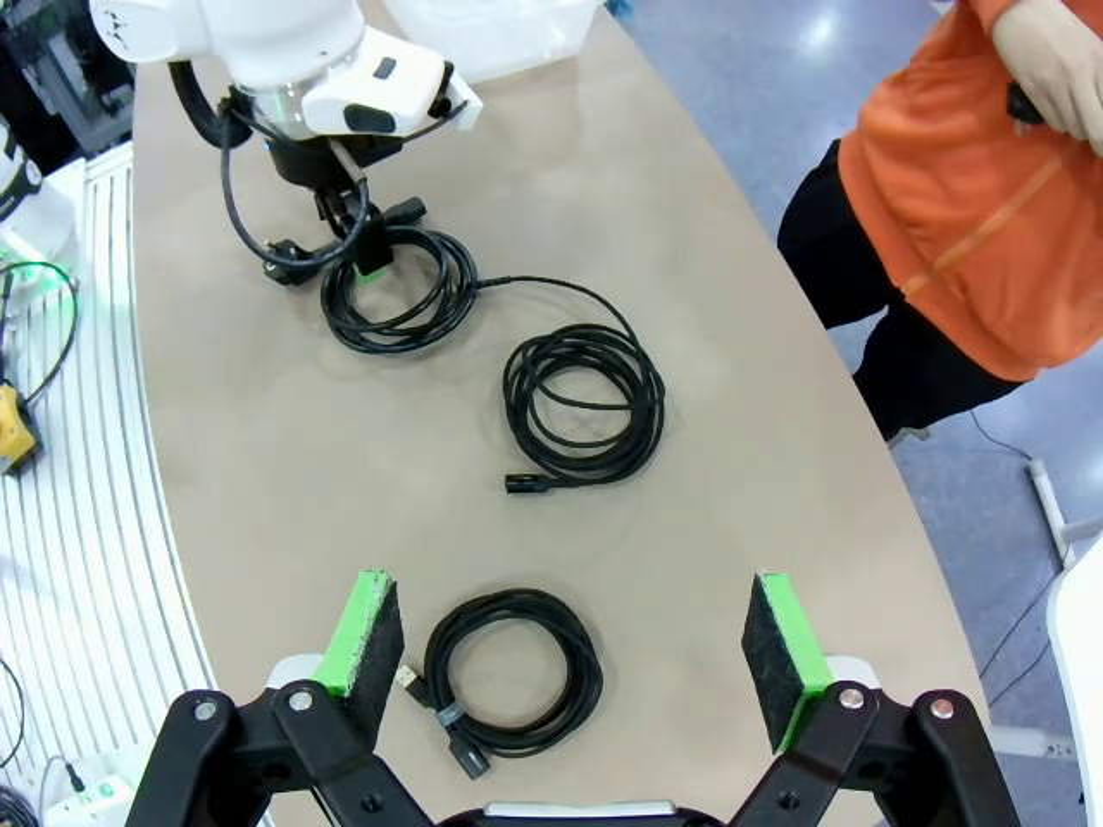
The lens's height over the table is 0.468 meters.
